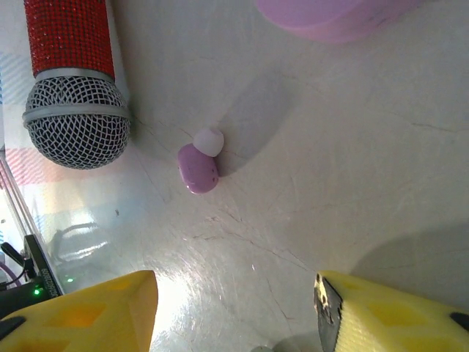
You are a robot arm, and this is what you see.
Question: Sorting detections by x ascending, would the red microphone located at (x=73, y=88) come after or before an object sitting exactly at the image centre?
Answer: before

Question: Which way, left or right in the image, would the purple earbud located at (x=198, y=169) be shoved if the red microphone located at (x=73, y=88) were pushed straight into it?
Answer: right

